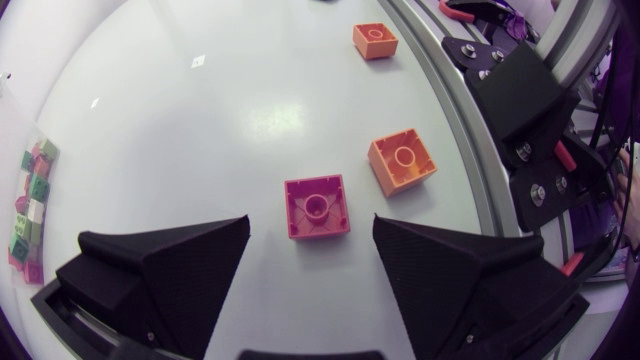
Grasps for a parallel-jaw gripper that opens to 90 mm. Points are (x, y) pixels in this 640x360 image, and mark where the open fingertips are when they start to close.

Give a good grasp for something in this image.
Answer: [[371, 134], [422, 203]]

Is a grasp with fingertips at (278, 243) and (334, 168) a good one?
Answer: Yes

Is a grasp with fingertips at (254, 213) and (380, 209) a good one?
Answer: Yes

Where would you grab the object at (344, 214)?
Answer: [[272, 216], [362, 207]]

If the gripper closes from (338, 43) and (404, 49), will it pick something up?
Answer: Yes

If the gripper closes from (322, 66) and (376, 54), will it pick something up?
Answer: No

